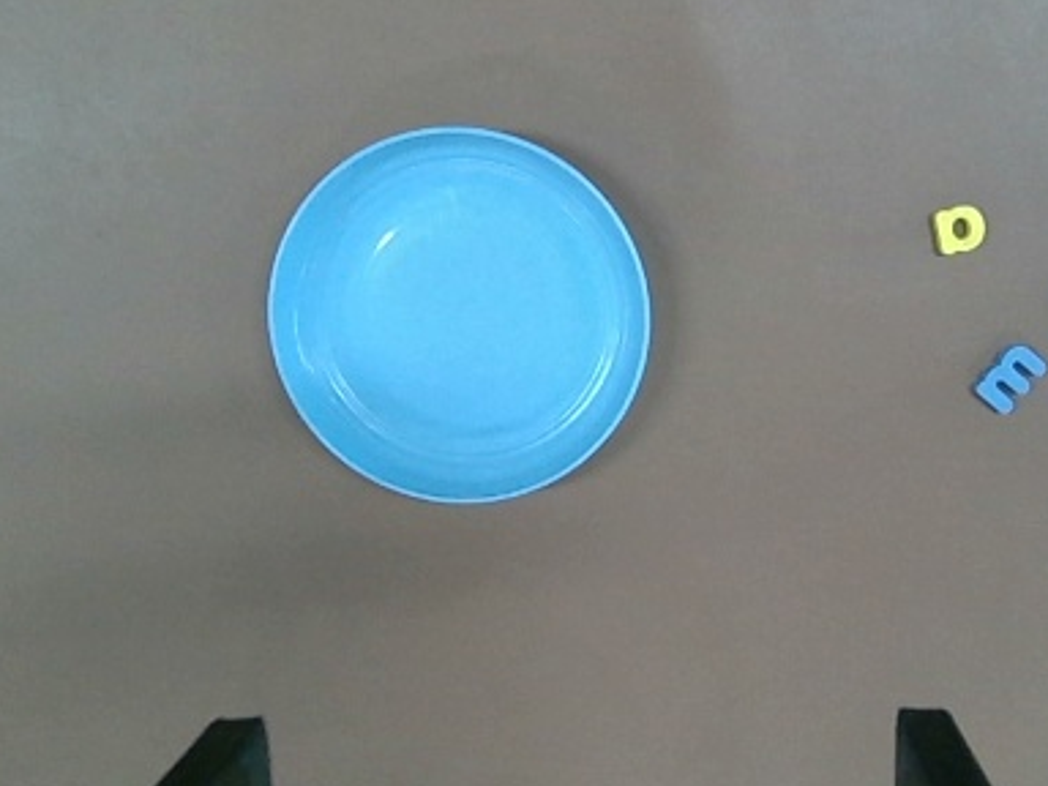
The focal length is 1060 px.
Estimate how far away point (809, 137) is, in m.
0.56
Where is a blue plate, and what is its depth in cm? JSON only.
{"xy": [462, 320], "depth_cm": 56.8}
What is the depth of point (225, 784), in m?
0.13
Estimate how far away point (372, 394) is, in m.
0.57
